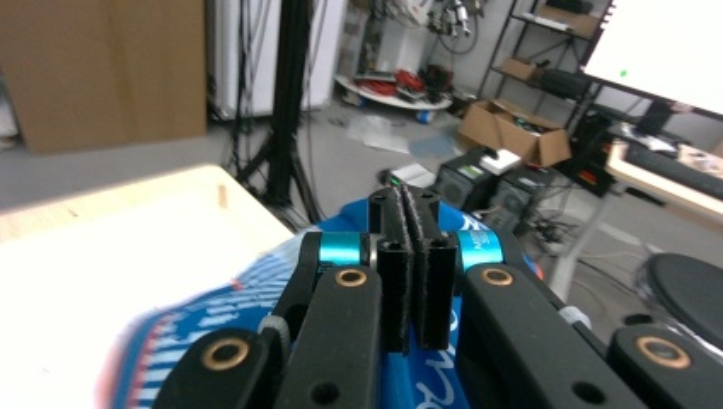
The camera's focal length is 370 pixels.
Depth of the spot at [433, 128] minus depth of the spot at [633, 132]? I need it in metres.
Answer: 1.49 m.
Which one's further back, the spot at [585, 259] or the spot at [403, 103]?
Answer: The spot at [403, 103].
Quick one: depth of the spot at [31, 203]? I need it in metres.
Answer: 1.36 m.
